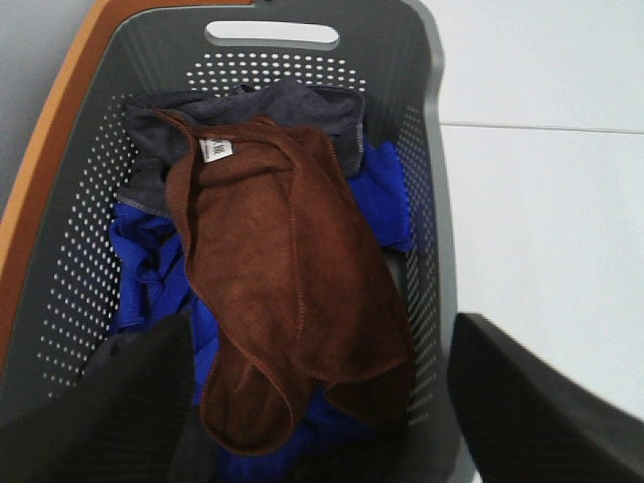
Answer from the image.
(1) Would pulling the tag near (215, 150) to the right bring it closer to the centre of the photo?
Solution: yes
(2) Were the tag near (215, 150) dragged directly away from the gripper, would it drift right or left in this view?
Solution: left
